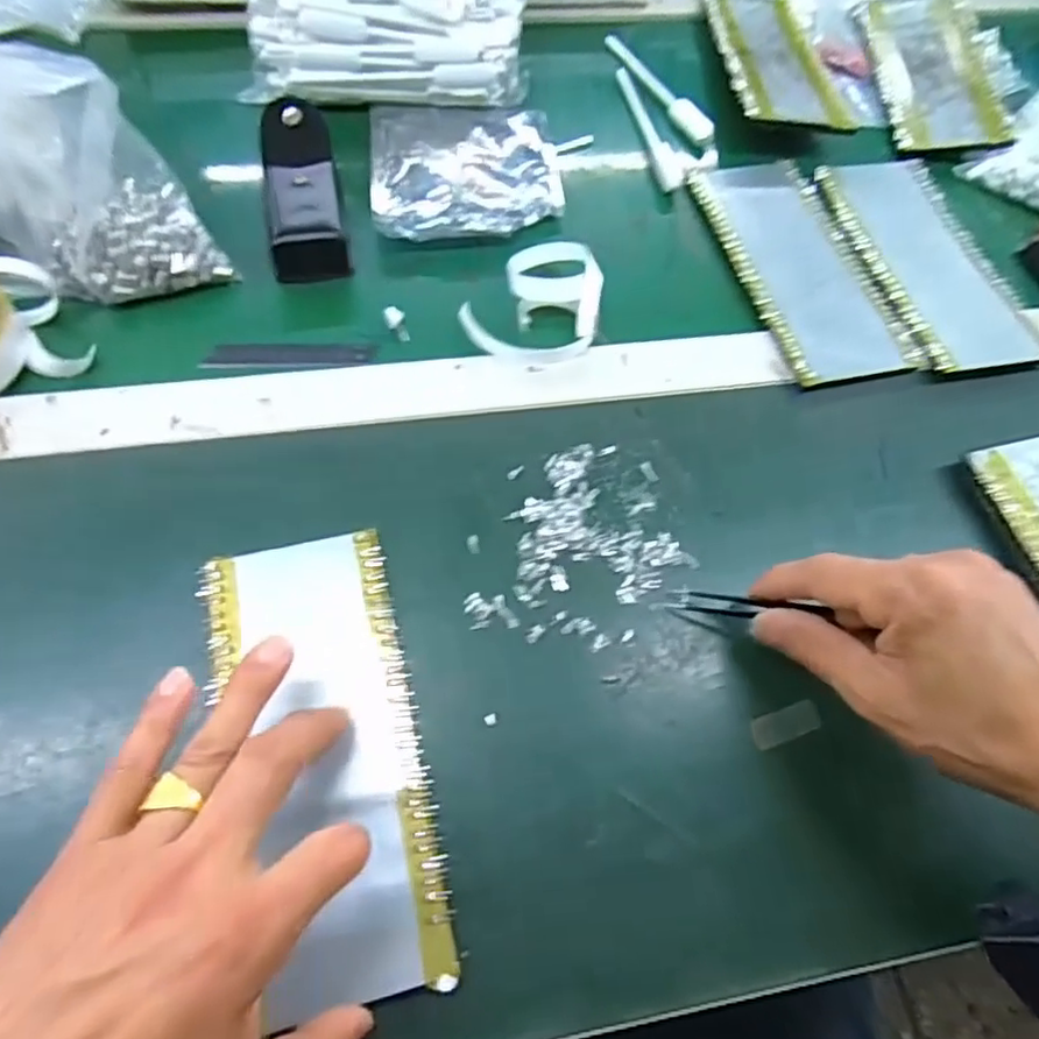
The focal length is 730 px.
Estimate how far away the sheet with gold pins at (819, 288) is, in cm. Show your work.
Opposite edges: (741, 167), (865, 377)
True size ≈ 16.5 cm
Apparent size = sqrt((865 - 741)^2 + (377 - 167)^2) = 244 px
Distance from the camera = focal length * true size / apparent size = 730 * 16.5 / 244 = 49.4 cm
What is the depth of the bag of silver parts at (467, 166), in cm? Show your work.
Opposite edges: (370, 174), (561, 174)
True size ≈ 13.3 cm
Apparent size = 561 - 370 = 191 px
Distance from the camera = focal length * true size / apparent size = 730 * 13.3 / 191 = 50.8 cm
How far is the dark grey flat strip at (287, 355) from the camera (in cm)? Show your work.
Opposite edges: (206, 357), (374, 356)
True size ≈ 10.0 cm
Apparent size = sqrt((374 - 206)^2 + (357 - 356)^2) = 168 px
Distance from the camera = focal length * true size / apparent size = 730 * 10.0 / 168 = 43.5 cm
